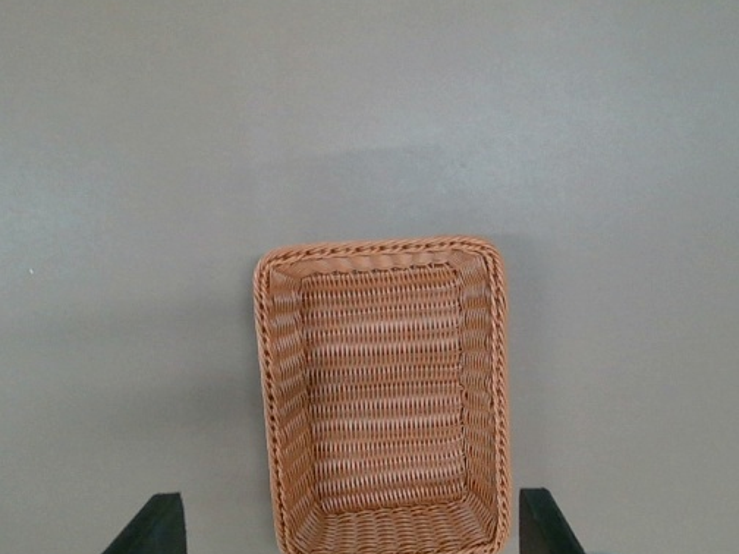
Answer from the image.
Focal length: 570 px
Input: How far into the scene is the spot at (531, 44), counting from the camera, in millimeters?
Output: 575 millimeters
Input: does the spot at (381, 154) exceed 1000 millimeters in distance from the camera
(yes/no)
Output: No
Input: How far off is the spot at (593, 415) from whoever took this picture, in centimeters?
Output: 61.4 centimeters
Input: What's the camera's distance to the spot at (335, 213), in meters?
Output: 0.599 meters
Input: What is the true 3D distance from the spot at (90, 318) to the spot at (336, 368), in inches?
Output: 10.6 inches
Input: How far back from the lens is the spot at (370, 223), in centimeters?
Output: 59.9 centimeters
